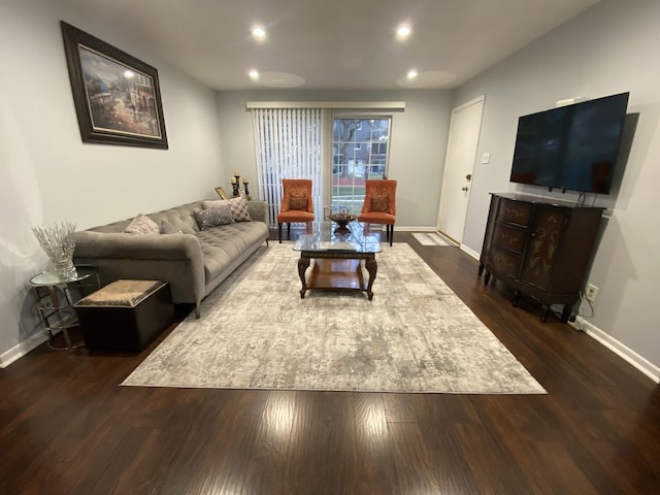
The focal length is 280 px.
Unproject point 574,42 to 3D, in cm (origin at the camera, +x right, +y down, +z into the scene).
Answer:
(207, -173, 237)

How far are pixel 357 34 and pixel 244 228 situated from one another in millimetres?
2407

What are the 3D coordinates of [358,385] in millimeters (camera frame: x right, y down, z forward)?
(168, 816, 1658)

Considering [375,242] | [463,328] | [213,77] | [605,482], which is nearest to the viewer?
[605,482]

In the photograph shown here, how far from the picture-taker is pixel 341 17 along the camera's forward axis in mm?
2361

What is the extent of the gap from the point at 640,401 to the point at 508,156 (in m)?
2.56

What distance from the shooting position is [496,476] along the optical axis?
119cm

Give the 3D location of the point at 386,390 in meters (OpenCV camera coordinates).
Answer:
(0.33, 0.83, 1.62)

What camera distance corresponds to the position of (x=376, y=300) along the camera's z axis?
8.71 feet

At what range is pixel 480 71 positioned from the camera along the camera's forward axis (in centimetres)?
378

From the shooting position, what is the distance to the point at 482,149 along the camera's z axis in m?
3.83

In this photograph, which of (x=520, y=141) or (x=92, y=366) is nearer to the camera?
(x=92, y=366)

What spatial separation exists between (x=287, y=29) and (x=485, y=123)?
2.78 metres

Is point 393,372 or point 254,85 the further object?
point 254,85

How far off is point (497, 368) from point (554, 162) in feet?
6.06

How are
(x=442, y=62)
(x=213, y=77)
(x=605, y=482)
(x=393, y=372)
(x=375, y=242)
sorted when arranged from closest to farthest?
(x=605, y=482)
(x=393, y=372)
(x=375, y=242)
(x=442, y=62)
(x=213, y=77)

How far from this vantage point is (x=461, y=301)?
2666 millimetres

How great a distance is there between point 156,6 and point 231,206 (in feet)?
6.82

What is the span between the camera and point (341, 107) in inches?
189

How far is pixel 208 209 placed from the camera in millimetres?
3648

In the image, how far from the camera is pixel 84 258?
6.93 ft

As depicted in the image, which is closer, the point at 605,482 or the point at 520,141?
the point at 605,482

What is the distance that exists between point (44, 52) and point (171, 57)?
62.6 inches
